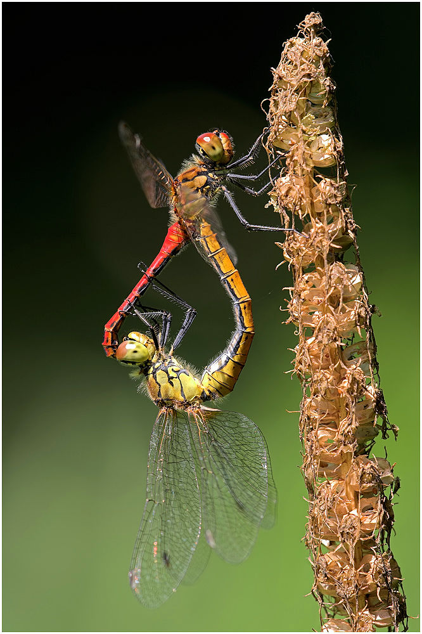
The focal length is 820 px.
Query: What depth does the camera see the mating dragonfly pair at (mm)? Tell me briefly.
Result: I'd estimate 114 millimeters.
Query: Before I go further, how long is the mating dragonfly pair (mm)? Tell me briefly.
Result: Roughly 61 millimeters at its longest.
